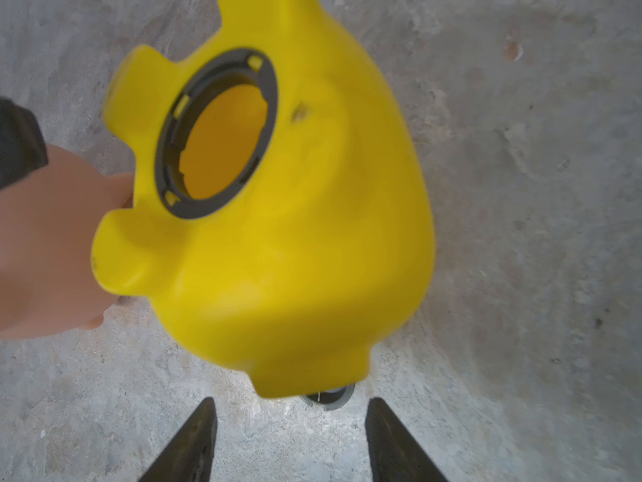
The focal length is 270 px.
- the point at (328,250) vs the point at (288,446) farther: point at (288,446)
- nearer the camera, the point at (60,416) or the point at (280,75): point at (280,75)
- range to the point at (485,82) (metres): 0.143
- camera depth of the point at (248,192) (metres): 0.067
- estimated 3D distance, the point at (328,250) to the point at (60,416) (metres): 0.325
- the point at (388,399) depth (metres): 0.143
